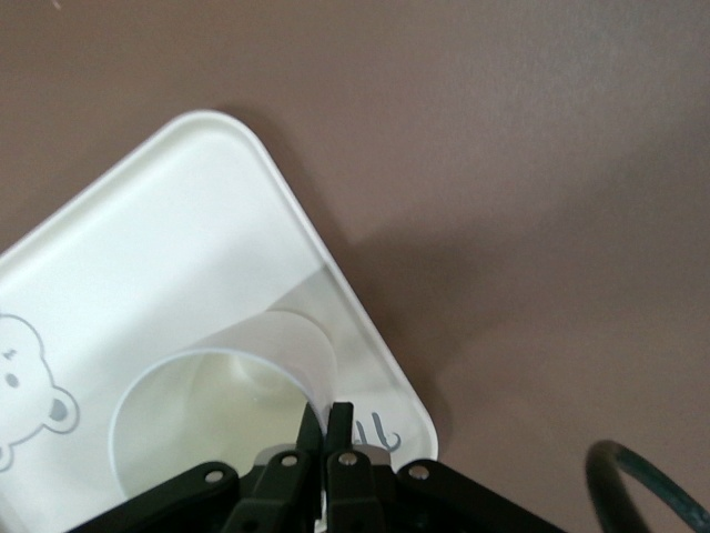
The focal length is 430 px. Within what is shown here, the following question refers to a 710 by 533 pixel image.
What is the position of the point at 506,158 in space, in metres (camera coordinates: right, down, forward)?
(0.068, -0.050, 0.195)

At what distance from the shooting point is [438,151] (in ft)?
0.66

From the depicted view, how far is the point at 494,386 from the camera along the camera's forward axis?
216 mm

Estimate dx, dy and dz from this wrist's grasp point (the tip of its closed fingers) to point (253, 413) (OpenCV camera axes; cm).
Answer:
(-4.1, 1.2, 4.8)

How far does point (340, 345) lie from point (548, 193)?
124mm

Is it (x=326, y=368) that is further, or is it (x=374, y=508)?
(x=326, y=368)

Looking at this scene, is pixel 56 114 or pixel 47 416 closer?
pixel 56 114

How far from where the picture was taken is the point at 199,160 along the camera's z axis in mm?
213

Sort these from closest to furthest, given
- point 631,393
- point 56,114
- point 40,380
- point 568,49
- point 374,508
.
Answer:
1. point 374,508
2. point 568,49
3. point 631,393
4. point 56,114
5. point 40,380

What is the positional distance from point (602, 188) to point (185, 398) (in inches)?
8.08

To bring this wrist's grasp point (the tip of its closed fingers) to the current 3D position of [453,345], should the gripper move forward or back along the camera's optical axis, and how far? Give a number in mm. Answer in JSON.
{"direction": "forward", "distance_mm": 52}

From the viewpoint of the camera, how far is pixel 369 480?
0.351 feet

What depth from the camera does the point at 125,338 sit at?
0.24 m

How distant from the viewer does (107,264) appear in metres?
0.23

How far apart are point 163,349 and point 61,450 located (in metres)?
0.10

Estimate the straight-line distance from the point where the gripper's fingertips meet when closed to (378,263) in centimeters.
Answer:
8.3

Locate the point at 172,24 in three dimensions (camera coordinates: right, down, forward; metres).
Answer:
(-0.091, -0.119, 0.208)

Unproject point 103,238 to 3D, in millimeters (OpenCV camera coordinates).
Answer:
(-137, -16, 230)

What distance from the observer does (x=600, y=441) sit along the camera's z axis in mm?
212

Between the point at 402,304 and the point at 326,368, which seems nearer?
the point at 326,368

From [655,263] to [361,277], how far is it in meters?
0.14

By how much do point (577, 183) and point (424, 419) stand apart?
134 millimetres

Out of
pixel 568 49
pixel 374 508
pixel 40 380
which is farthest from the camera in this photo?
pixel 40 380

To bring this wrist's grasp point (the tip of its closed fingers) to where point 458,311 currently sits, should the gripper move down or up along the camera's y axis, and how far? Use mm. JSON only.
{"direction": "up", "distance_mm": 38}

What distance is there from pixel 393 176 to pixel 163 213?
12.0 cm

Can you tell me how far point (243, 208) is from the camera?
0.704ft

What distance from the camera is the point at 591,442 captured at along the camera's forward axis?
0.700ft
